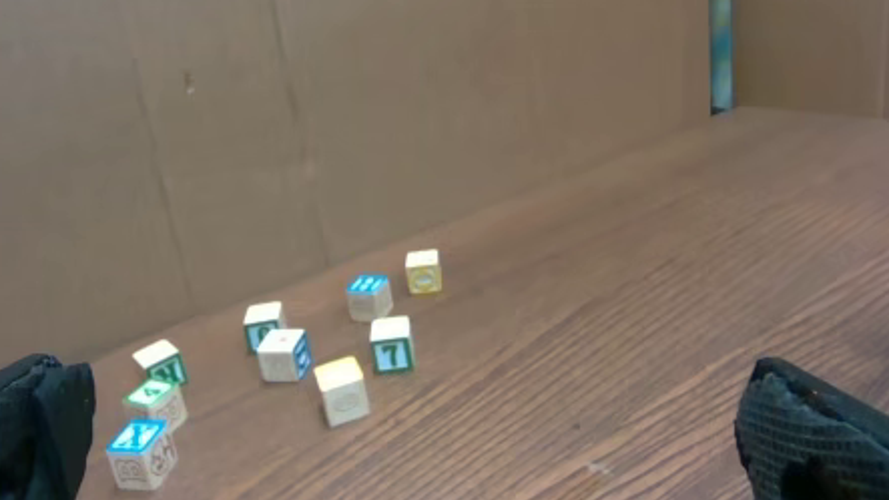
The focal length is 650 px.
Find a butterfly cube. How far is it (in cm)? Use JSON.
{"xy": [281, 350], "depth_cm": 50.8}
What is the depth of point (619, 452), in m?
0.387
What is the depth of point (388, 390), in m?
0.483
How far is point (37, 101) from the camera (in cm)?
54.3
